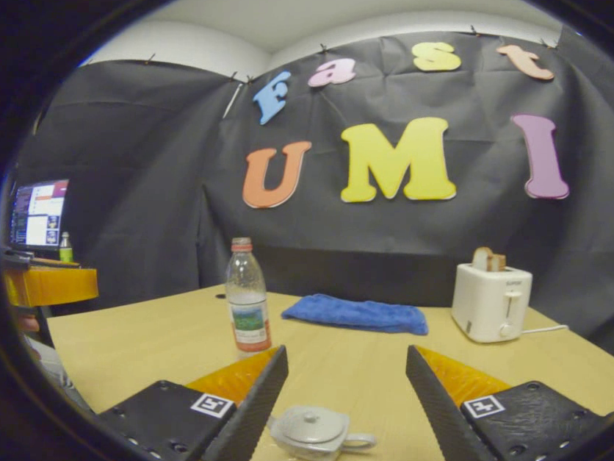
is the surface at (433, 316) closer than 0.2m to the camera No.
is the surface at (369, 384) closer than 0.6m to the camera Yes.
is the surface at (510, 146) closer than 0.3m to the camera No.
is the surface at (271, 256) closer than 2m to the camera Yes.
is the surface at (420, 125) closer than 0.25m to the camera No.
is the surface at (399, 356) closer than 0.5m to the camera Yes.
